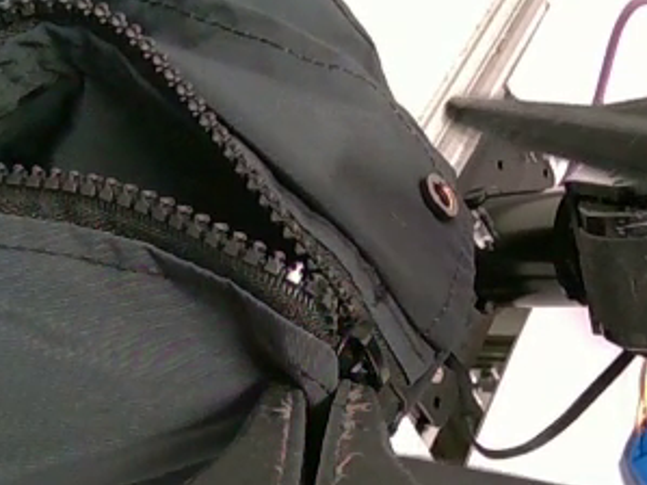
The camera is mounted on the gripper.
Say the depth of the zipper @ (113, 200).
Answer:
14.0cm.
Given the point at (639, 366) and the point at (174, 440), return the one farther from the camera.
Answer:
The point at (639, 366).
Judging from the image, how far is the point at (83, 455) from the zipper @ (113, 200)?
Answer:
4.1cm.
Depth-wise, the point at (539, 18) or the point at (213, 440): which comes first?
Answer:
The point at (213, 440).
what is distance of the point at (83, 455) to the camera
Answer:
13.3cm.
